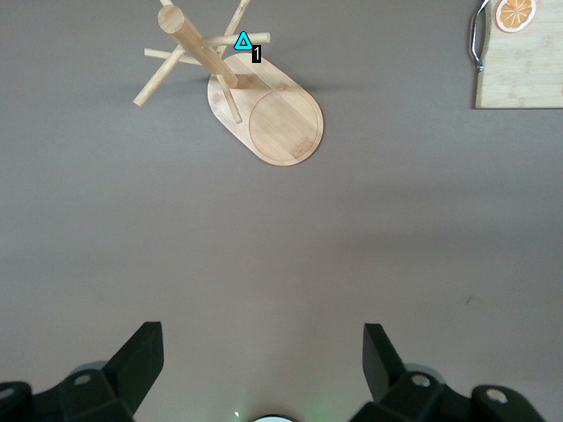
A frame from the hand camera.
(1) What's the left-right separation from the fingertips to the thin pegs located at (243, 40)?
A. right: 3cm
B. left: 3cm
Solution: B.
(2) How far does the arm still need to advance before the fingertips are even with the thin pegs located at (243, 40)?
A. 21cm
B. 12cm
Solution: A.
